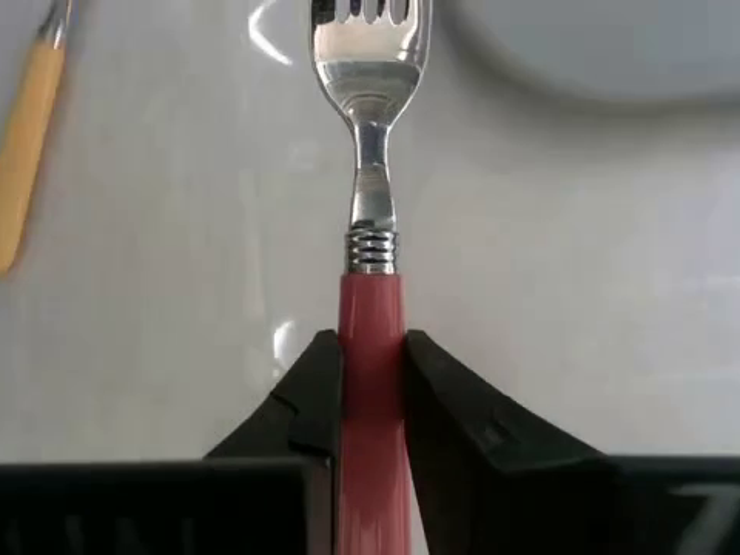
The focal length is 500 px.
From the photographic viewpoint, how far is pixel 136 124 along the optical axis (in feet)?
0.662

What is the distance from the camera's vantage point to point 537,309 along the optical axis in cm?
19.6

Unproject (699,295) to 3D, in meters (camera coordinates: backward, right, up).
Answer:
(-0.200, 0.126, -0.007)

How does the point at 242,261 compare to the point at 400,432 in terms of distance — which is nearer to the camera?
the point at 400,432

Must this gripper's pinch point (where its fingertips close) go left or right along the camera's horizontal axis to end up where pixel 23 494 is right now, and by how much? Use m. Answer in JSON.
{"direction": "left", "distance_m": 0.027}

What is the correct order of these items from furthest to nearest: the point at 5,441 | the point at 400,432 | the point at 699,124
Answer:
1. the point at 699,124
2. the point at 5,441
3. the point at 400,432

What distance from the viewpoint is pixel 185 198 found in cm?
19.7

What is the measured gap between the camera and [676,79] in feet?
0.712

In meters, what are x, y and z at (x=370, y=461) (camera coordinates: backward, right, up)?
(-0.092, 0.000, -0.034)

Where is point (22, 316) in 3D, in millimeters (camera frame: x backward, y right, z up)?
(-184, -135, -15)

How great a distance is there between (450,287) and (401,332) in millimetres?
100

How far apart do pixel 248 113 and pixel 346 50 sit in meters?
0.107

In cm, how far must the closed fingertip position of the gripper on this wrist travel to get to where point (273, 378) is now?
8.7

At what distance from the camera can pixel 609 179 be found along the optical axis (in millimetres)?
207

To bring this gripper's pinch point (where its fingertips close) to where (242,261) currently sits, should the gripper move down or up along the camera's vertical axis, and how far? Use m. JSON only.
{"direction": "up", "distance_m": 0.025}

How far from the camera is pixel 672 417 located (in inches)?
7.48

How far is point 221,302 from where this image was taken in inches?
7.47

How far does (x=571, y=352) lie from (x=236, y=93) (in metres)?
0.169

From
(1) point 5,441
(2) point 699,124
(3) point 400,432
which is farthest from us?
(2) point 699,124

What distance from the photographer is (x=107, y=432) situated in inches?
7.00

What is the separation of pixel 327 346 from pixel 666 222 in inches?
6.68

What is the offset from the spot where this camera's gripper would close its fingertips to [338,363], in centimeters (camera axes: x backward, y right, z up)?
(2.2, -0.8, 0.3)

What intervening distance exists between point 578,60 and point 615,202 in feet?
0.209

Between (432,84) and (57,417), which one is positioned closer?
(57,417)

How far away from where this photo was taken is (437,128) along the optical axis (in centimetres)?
20.8

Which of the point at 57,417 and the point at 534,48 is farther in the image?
the point at 534,48

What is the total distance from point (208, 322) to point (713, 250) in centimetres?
19.8
